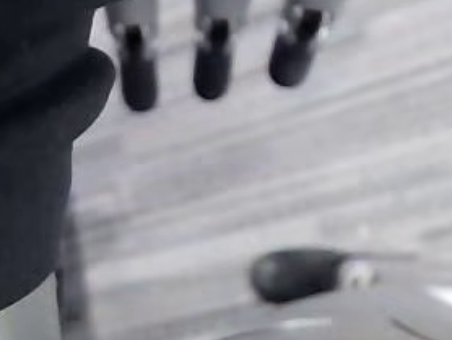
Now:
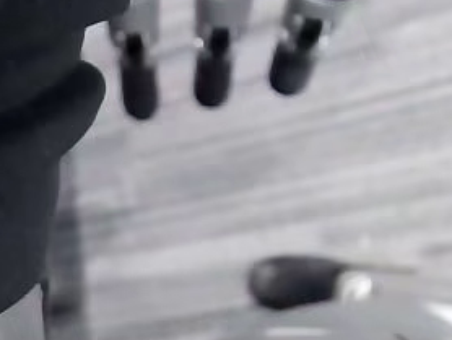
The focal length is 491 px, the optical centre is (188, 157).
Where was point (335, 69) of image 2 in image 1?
[326, 59]
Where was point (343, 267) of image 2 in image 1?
[344, 257]
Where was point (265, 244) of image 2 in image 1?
[265, 239]
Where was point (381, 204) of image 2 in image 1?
[377, 192]
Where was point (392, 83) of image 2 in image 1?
[381, 72]
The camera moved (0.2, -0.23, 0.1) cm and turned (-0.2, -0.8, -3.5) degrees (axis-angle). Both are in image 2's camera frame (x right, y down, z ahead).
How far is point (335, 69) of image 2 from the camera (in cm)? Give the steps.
Match in image 1: (326, 59)
Lens distortion: small
Corrected for the turn = (326, 59) rotated by (0.2, 0.8, 3.5) degrees = (339, 66)
Parallax in x = 339 - 335 = 4 px, too small to triangulate
Depth ≈ 57.6 cm
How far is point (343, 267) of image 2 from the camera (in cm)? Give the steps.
Match in image 1: (344, 257)
Lens distortion: small
Corrected for the turn = (344, 257) rotated by (0.2, 0.8, 3.5) degrees = (345, 265)
Parallax in x = 345 - 343 = 2 px, too small to triangulate
Depth ≈ 54.0 cm
